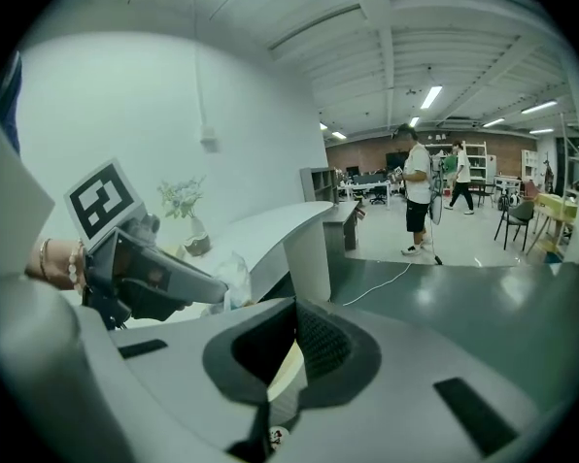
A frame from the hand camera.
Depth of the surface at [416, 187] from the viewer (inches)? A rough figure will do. ~51 inches
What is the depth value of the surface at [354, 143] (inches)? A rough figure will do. ~175 inches
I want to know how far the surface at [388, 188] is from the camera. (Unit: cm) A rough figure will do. ~345 centimetres
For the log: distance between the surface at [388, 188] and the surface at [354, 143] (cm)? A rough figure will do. ~226 centimetres
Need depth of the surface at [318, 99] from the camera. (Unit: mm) ~2416 millimetres
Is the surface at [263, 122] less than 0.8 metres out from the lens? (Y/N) N
